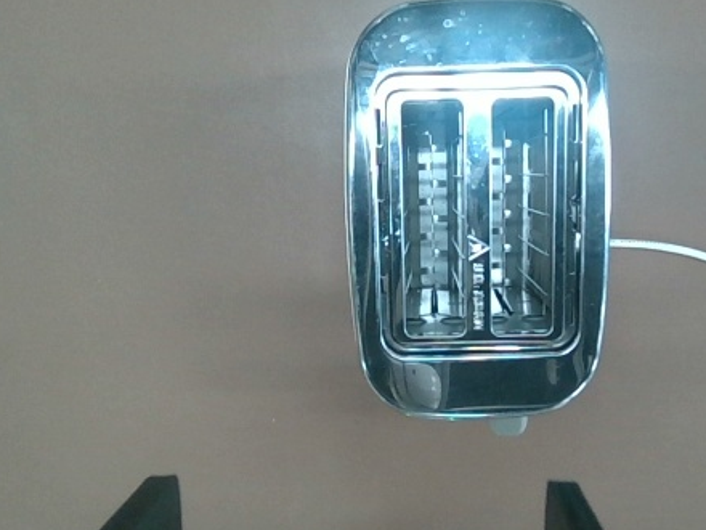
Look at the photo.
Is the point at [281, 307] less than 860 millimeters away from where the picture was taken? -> yes
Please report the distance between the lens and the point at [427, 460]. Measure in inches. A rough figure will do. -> 23 inches
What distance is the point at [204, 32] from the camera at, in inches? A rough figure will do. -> 21 inches
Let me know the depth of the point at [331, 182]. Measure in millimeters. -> 548 millimeters
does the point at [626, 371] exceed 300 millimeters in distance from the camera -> yes
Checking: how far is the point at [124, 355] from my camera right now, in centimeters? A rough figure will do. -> 59 centimeters
